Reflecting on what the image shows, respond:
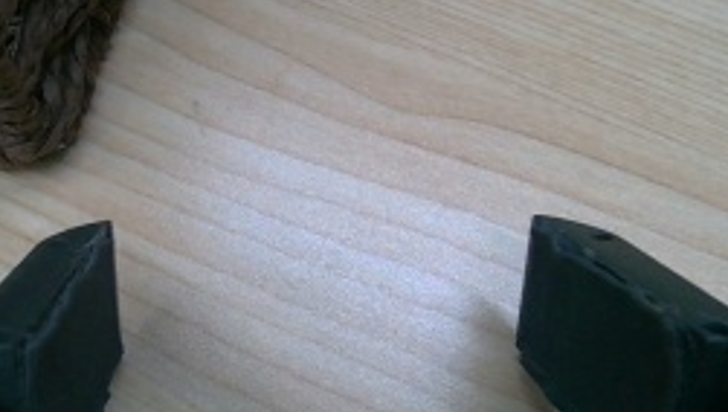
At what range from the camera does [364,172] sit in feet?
0.485

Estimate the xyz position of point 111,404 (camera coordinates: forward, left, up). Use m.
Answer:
(0.115, 0.048, -0.038)

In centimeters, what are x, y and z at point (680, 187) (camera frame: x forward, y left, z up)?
(15.6, -7.1, 0.4)

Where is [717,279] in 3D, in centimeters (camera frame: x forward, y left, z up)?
(14.4, -7.3, -1.6)

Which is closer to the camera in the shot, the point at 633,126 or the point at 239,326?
the point at 239,326

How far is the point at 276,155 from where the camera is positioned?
0.148 metres

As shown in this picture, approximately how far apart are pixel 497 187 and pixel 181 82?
0.266 ft

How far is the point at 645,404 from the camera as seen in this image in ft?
0.252

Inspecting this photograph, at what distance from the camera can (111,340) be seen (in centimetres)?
8.9

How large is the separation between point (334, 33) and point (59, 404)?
12.6 cm

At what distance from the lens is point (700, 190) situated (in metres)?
0.156

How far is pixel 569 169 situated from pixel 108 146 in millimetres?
108

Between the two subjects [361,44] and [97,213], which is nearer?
[97,213]

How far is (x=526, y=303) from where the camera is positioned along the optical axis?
10.1 cm

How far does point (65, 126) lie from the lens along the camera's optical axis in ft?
0.442

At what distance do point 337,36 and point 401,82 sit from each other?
0.022 metres

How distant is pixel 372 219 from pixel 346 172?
0.013 m

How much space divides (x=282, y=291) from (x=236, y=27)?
77 millimetres

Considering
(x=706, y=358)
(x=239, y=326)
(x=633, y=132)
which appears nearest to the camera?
(x=706, y=358)

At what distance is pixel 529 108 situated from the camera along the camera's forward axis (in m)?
0.163

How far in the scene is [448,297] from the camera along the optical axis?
0.135 metres

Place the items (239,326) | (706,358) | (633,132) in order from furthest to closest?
(633,132)
(239,326)
(706,358)

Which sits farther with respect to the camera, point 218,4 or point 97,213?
point 218,4
